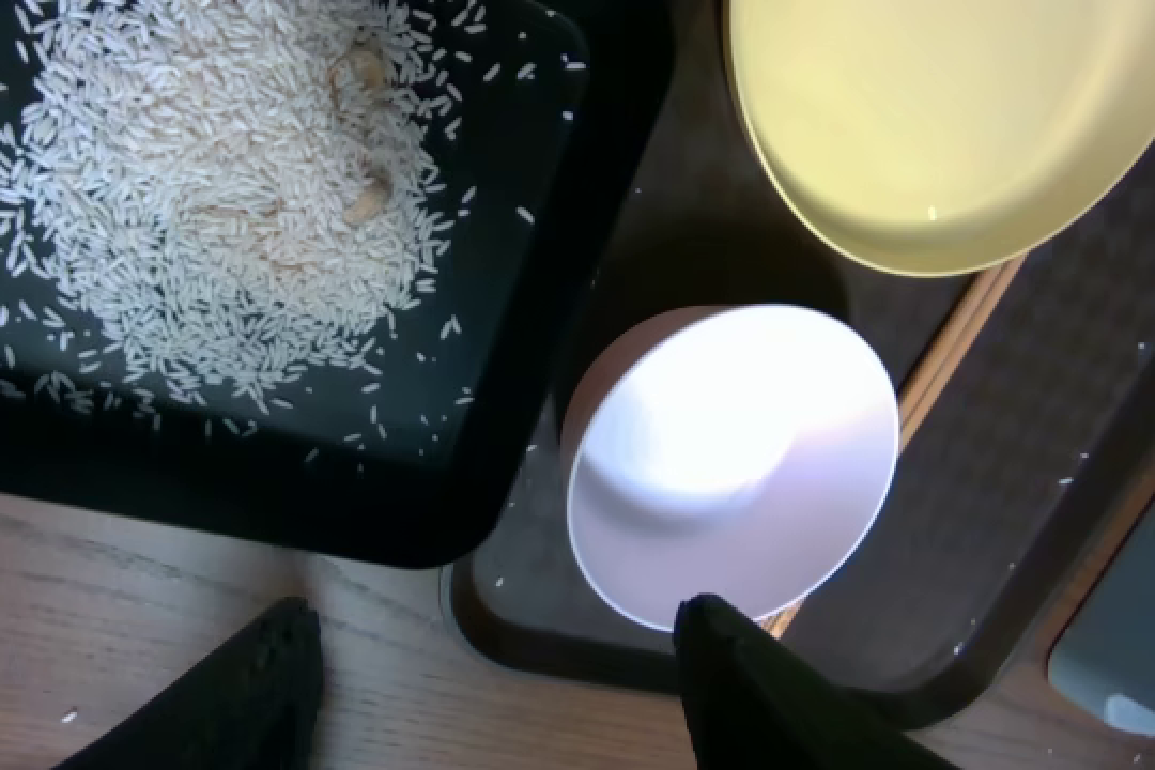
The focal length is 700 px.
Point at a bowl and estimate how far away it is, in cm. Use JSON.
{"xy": [728, 439], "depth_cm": 27.3}
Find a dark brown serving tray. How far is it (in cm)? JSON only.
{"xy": [1051, 416], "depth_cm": 31.2}
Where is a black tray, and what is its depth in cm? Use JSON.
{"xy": [394, 503], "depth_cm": 24.9}
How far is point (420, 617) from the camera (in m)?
0.281
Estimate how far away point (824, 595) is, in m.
0.319
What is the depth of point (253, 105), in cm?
19.6
